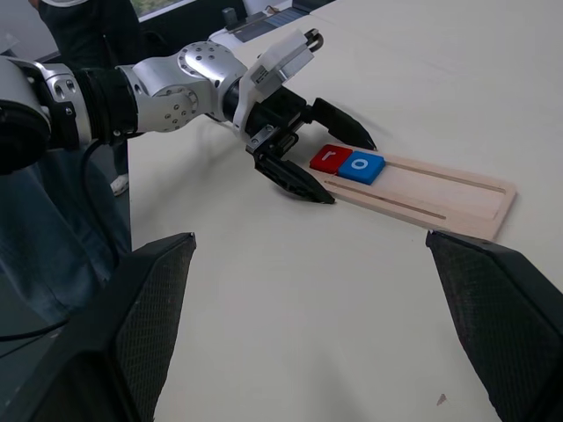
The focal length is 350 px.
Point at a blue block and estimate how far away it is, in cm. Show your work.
Location: (362, 167)
Opposite edges: (345, 162), (379, 172)
Apparent size = √((379 − 345)² + (172 − 162)²) = 35 px
Physical size ≈ 3.2 cm
Depth = focal length × physical size ÷ apparent size = 350 × 3.2 ÷ 35 = 32.0 cm
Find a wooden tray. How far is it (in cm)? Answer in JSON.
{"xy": [420, 193], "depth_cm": 26.8}
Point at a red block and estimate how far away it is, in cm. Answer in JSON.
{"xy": [331, 157], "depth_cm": 32.3}
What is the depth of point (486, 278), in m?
0.075
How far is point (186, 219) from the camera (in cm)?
33.7
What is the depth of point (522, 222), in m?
0.226
